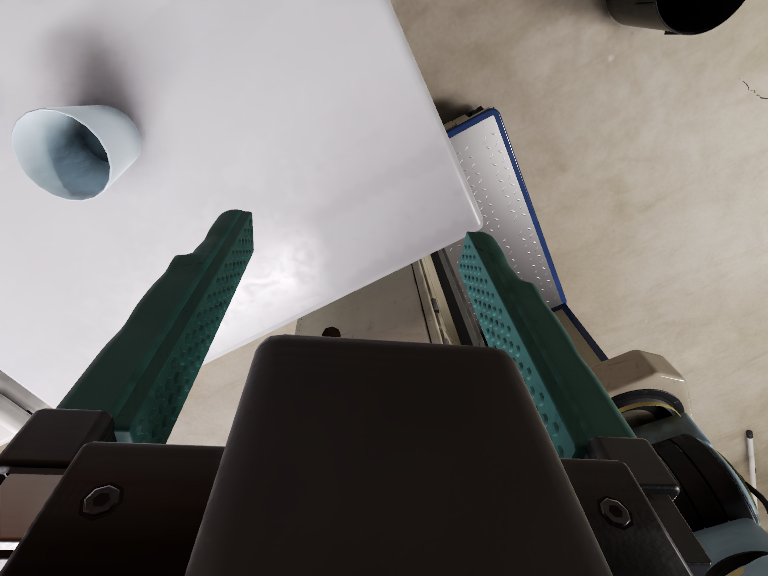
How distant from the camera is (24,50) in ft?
1.39

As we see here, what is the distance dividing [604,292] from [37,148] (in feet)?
5.95

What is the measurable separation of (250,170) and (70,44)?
0.658 feet

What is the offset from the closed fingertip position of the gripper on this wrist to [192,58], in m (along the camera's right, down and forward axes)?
(-0.185, -0.215, 0.268)

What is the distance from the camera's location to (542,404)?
0.317ft

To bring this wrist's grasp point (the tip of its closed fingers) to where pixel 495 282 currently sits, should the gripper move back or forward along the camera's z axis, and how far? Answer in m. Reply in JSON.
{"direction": "back", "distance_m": 0.033}

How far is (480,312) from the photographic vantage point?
0.14 m

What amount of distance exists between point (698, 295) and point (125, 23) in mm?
2082

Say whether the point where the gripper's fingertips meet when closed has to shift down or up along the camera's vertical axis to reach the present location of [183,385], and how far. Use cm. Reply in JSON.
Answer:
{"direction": "down", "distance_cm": 4.1}

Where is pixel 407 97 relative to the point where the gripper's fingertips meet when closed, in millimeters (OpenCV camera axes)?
(35, -189, 300)

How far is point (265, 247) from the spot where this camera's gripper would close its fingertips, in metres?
0.41

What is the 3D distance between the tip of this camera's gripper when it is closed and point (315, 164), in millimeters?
360

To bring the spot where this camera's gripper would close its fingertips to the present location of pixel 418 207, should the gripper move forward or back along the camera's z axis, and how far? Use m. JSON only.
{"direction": "forward", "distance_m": 0.365}

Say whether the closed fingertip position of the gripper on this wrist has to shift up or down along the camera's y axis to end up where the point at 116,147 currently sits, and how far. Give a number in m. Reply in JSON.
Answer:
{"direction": "up", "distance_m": 0.116}

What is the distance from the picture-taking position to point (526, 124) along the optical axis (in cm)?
138.1

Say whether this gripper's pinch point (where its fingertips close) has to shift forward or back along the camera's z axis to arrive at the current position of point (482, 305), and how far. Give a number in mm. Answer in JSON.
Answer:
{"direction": "back", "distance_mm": 28}

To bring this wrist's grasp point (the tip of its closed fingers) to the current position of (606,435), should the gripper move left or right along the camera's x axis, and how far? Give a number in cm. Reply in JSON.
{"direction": "right", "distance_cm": 5.3}

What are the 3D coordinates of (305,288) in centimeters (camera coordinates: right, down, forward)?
(-10.6, 0.1, 58.2)

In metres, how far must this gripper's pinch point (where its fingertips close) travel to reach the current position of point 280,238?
0.40

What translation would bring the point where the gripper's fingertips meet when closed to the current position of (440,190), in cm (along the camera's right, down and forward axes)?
(7.8, -10.0, 35.6)
